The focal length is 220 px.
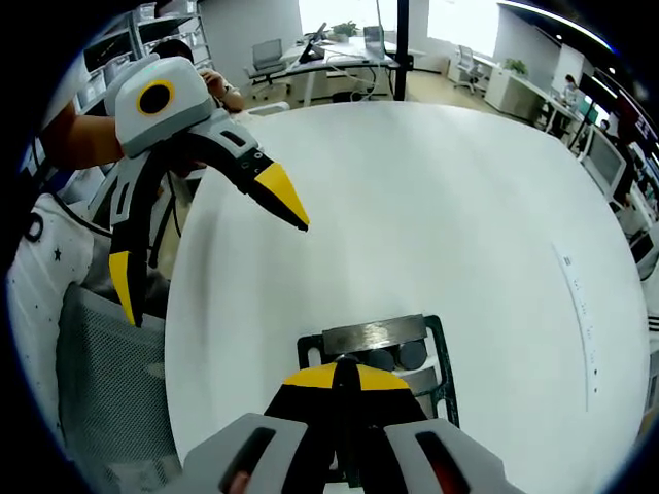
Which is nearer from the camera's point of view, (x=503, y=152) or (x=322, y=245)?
(x=322, y=245)

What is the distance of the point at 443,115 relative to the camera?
40.0 cm

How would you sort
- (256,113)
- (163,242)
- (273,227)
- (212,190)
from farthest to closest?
(163,242)
(256,113)
(212,190)
(273,227)

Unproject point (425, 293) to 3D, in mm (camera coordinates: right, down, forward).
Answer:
(89, 34, 213)

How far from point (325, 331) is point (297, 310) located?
64 millimetres

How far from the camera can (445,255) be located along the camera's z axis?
23.2 cm

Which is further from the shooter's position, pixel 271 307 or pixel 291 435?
pixel 271 307

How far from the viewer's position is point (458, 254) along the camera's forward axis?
0.231 m

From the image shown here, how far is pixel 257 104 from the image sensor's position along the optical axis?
2.167 meters

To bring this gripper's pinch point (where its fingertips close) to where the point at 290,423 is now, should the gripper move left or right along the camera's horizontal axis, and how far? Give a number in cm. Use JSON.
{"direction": "left", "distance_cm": 1.9}

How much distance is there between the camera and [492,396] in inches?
6.04

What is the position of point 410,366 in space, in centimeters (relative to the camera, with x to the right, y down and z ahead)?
(4.5, 6.8, 12.4)

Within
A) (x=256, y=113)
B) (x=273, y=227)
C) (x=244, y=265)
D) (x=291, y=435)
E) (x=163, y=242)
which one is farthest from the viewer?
(x=163, y=242)

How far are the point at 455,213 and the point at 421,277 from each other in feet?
0.366

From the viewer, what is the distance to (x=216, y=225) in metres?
0.274

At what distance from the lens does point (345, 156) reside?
1.055 feet

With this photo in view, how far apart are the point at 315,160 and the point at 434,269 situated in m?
0.242

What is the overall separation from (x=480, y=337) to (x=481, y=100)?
3.848 metres

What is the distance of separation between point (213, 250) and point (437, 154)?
38.0 cm

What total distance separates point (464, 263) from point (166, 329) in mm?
380

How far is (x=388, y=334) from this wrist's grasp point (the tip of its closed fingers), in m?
0.044

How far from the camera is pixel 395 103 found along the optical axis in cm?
43.0

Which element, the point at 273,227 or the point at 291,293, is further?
the point at 273,227

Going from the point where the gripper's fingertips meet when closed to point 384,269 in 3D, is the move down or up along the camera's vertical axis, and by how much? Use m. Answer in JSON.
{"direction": "up", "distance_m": 0.053}

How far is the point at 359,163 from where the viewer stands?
31.2 cm

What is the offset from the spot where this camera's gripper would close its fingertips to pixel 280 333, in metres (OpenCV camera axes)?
(-0.063, 0.011, 0.078)

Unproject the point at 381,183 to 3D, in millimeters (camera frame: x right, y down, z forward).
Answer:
(58, -108, 288)
